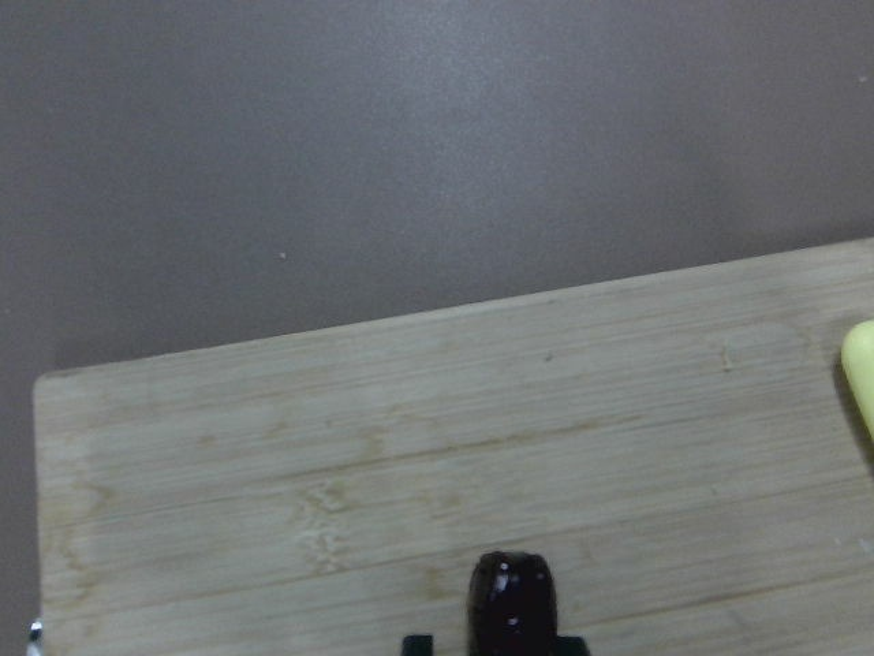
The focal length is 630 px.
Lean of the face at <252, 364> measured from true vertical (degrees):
89
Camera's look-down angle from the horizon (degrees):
76
